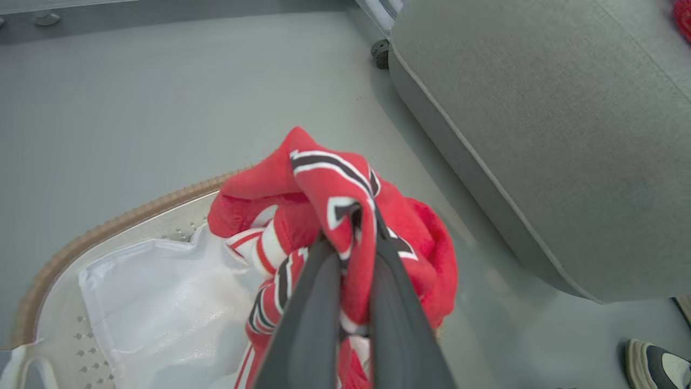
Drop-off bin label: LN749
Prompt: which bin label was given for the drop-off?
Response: LN749

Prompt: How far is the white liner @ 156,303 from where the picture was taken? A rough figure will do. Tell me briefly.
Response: 247 millimeters from the camera.

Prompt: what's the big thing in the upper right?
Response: a grey upholstered seat

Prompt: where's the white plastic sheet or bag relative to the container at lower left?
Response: The white plastic is inside the container.

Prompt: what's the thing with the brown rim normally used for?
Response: holding laundry or other items

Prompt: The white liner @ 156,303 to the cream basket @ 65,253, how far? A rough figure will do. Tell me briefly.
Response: About 98 millimeters.

